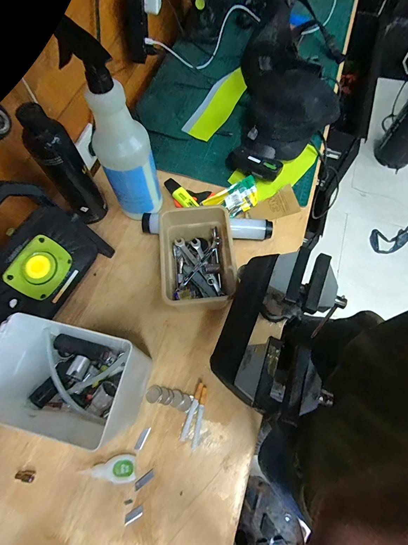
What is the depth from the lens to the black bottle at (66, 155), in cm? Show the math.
Edge pixels: (20, 105), (104, 217)
True span parallel to the image plane ~ 22.9 cm
Apparent span = sqrt((104 - 20)**2 + (217 - 105)**2) = 140 px
Focal length ~ 280 px
Distance from the camera = focal length * true span / apparent span = 280 * 22.9 / 140 = 45.8 cm
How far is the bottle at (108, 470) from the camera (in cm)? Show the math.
Edge pixels: (80, 473), (135, 467)
True span parallel to the image plane ~ 7.8 cm
Apparent span = sqrt((135 - 80)**2 + (473 - 467)**2) = 55 px
Distance from the camera = focal length * true span / apparent span = 280 * 7.8 / 55 = 39.7 cm
